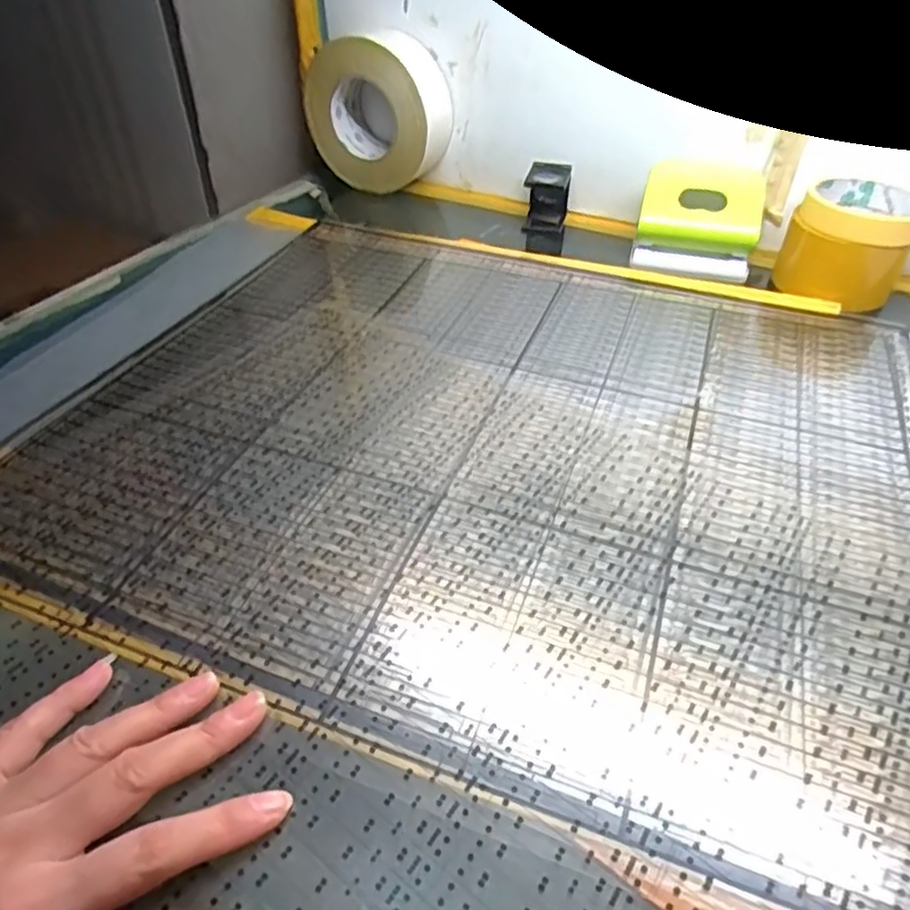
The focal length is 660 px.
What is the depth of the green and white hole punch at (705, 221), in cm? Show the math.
Edge pixels: (639, 210), (761, 229)
Real size ≈ 10.6 cm
Size in the image = √((761 - 639)² + (229 - 210)²) = 123 px
Distance from the camera = focal length · real size / size in the image = 660 · 10.6 / 123 = 56.9 cm
